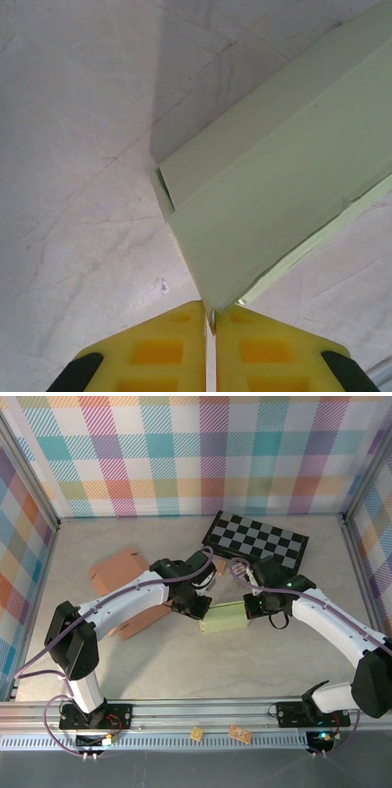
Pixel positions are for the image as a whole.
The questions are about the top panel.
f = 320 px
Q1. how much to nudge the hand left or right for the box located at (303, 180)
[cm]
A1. 2.7 centimeters to the right to line up with the box located at (303, 180).

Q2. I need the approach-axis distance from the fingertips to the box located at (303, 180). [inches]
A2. About 0.7 inches.

